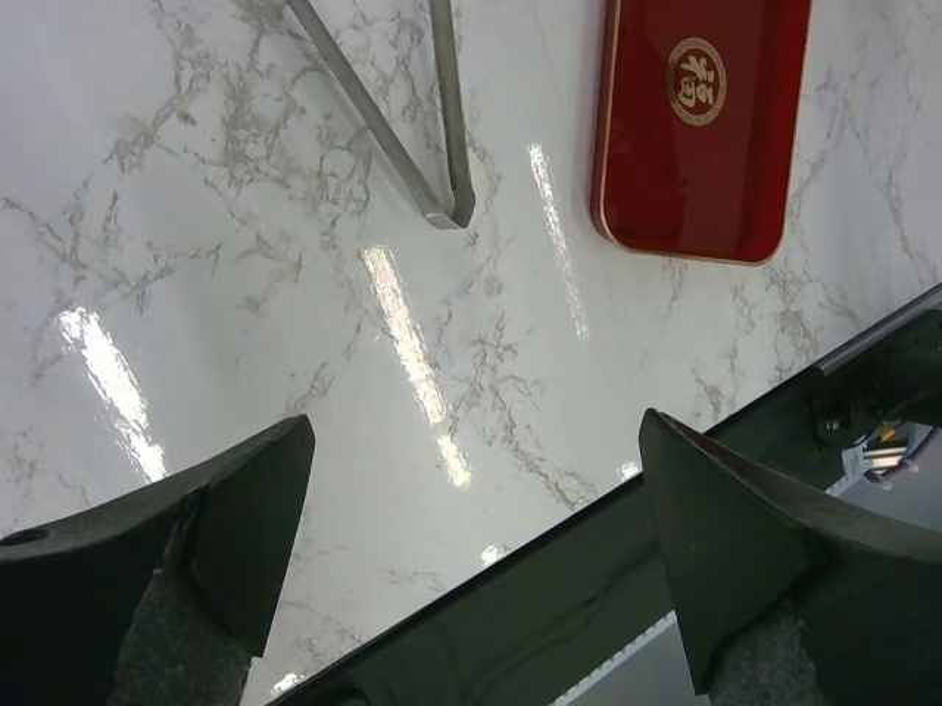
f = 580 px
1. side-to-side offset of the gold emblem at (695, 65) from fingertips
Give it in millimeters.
right by 147 millimeters
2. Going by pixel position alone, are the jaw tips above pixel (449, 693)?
yes
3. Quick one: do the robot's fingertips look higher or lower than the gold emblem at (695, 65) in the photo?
lower
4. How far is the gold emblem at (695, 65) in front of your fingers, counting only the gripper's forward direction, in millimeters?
314 millimeters
